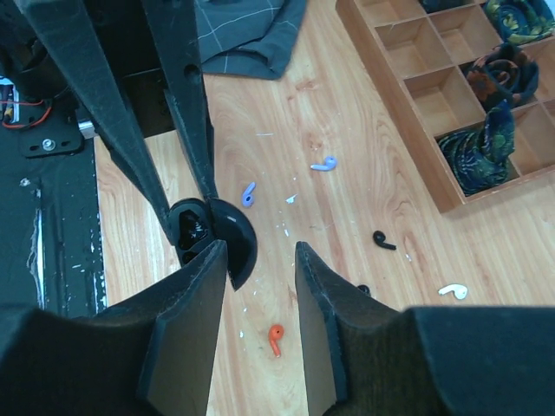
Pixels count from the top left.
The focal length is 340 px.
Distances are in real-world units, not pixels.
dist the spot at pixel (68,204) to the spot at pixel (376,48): 43 cm
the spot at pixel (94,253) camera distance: 38 cm
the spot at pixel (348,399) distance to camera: 6 cm
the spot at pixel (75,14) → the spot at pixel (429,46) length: 47 cm
